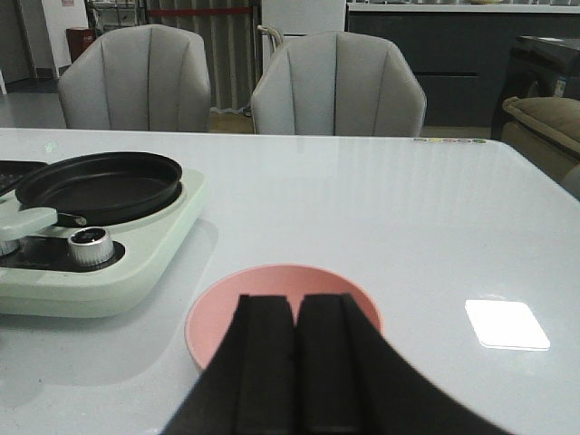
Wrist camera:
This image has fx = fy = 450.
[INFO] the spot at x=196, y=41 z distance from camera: 54.6 inches
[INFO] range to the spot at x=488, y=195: 25.5 inches
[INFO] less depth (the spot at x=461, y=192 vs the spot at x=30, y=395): the spot at x=30, y=395
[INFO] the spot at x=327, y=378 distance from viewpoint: 3.2 inches
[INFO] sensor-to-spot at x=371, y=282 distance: 17.7 inches
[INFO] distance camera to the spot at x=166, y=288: 17.1 inches
